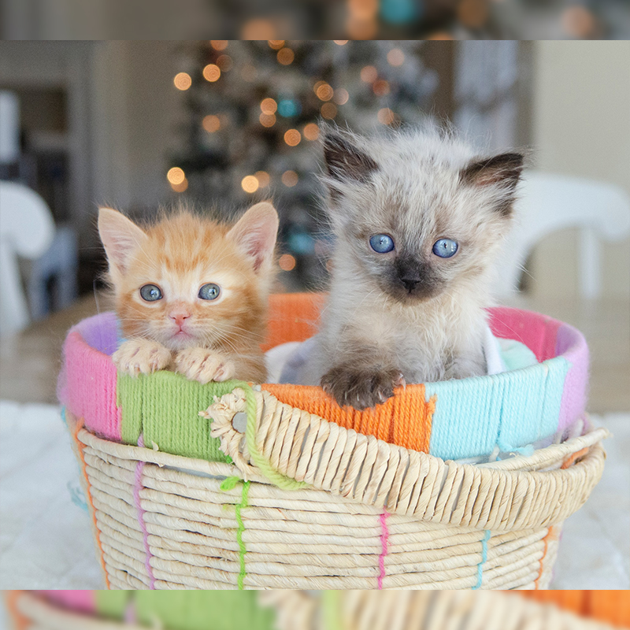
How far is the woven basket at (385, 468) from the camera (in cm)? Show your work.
Edges: (72, 434), (607, 434)
Physical size ≈ 21.3 cm
Size in pixels = 607 − 72 = 535 px
Focal length ≈ 1070 px
Distance = focal length × physical size / size in pixels = 1070 × 21.3 / 535 = 42.6 cm
